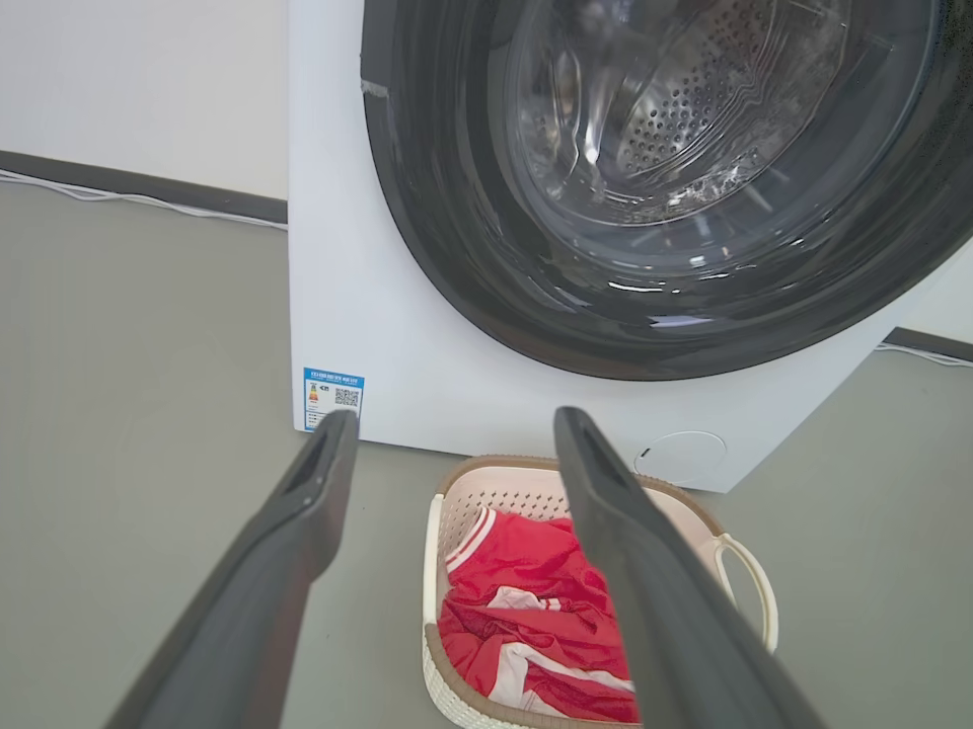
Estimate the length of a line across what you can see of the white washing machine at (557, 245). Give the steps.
Real span: about 63.0 cm
Edges: (289, 245), (960, 245)
Apparent span = 960 - 289 = 671 px
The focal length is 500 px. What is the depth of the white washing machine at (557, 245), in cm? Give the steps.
Distance = focal length * real span / apparent span = 500 * 63.0 / 671 = 46.9 cm
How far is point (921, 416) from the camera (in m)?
1.20
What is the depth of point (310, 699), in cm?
47.5
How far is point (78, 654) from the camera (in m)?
0.45
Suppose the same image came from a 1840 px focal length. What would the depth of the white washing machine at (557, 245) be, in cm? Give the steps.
Distance = focal length * real span / apparent span = 1840 * 63.0 / 671 = 172.8 cm
